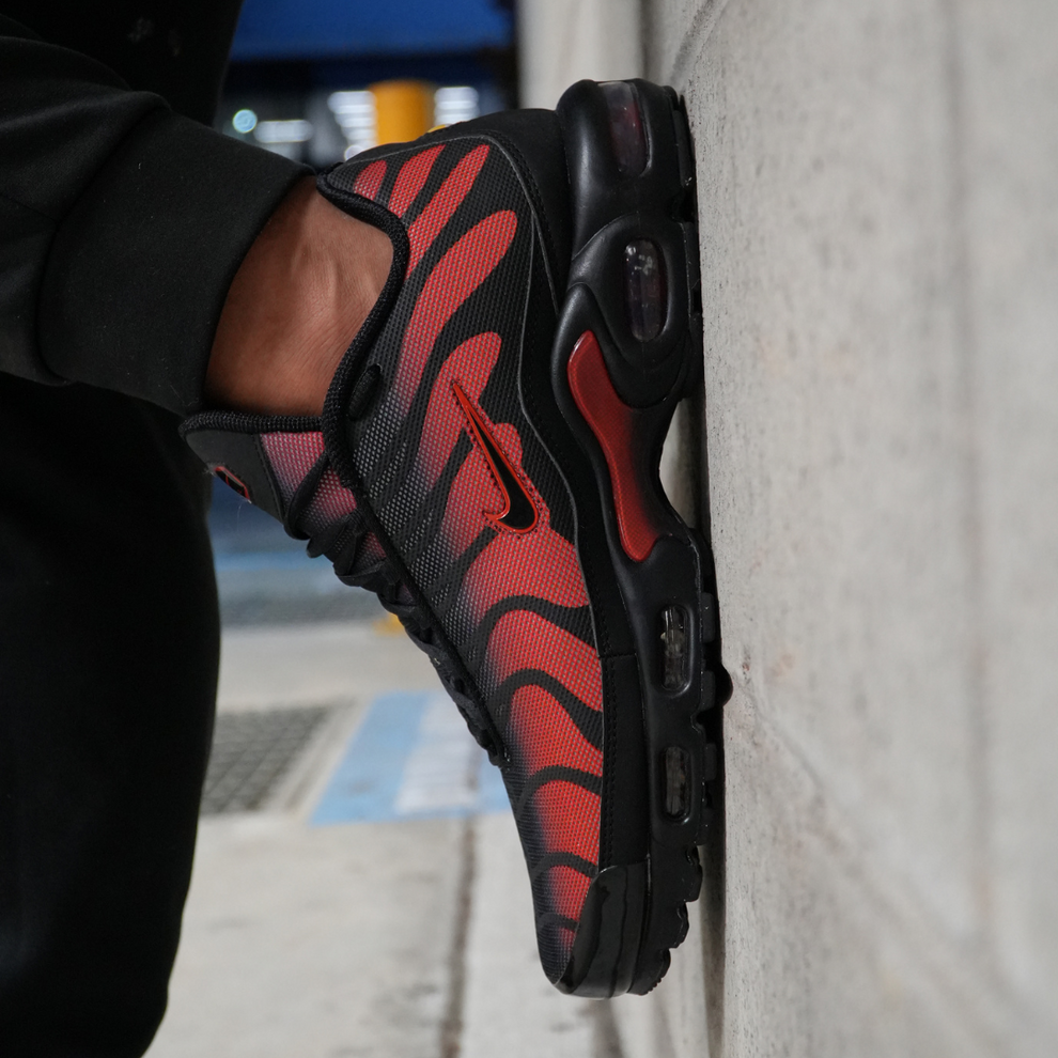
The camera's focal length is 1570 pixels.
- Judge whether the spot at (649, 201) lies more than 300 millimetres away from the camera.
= yep
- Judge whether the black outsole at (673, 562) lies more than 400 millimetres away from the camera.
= yep
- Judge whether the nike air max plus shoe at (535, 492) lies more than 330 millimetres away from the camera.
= yep
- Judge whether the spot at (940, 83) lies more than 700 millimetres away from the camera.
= nope
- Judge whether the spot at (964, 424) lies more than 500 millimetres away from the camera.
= nope
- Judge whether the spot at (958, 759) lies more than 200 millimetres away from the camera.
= yep
